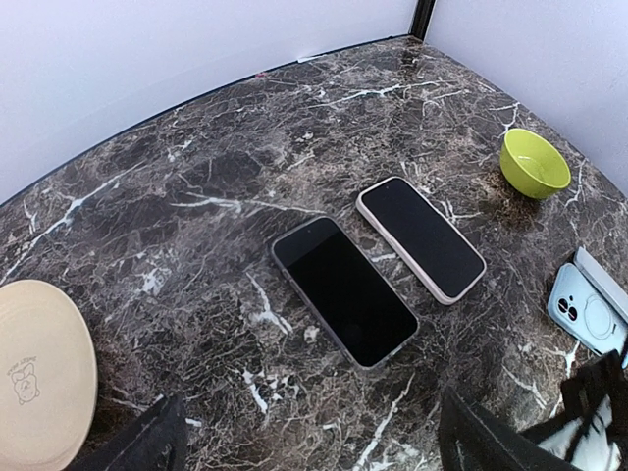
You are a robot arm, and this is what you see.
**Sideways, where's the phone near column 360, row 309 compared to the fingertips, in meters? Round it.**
Best guess: 0.04 meters right.

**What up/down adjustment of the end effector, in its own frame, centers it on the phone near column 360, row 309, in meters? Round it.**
It's 0.09 meters down in the gripper's frame.

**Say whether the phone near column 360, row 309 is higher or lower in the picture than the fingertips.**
In the picture, the phone near column 360, row 309 appears higher than the fingertips.

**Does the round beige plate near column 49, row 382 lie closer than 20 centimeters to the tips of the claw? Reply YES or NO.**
NO.

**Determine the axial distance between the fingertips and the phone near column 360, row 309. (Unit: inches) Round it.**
The phone near column 360, row 309 is 7 inches ahead.

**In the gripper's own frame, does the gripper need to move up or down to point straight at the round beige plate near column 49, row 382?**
It's down in the gripper's frame.

